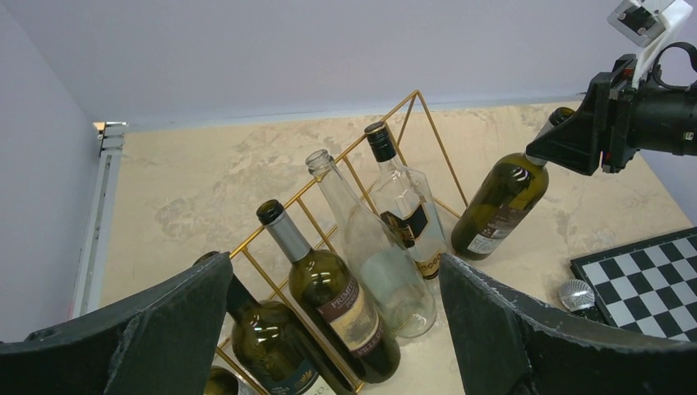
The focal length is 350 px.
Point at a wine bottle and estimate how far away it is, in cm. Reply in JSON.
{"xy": [511, 191], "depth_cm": 45.6}
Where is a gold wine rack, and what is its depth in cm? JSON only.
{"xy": [250, 239], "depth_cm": 37.0}
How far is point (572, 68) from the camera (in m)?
0.83
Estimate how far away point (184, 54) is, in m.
0.61
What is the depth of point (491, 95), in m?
0.85
